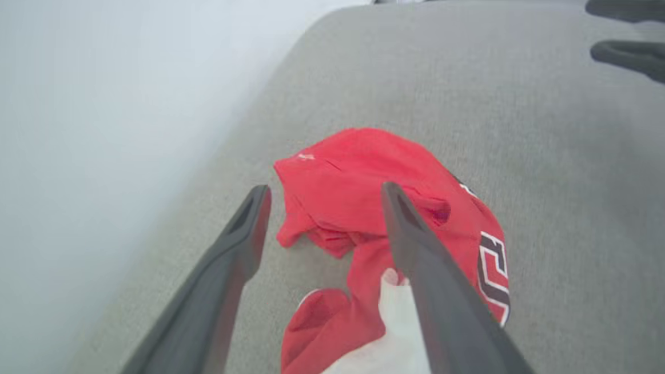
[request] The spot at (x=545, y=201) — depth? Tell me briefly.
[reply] The depth is 23.7 cm.
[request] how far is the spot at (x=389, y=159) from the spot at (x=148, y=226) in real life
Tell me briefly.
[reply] 44.2 cm
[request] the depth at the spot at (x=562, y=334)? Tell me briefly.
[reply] The spot at (x=562, y=334) sits about 18.8 cm away.
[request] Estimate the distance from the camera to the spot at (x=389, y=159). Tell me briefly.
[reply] 19.5 cm, roughly.
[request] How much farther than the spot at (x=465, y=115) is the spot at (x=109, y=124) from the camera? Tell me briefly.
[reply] I'd say 7.7 cm.
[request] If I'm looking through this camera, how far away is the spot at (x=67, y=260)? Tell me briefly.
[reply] Depth: 37.9 cm.
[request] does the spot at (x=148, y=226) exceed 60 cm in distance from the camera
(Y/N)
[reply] N
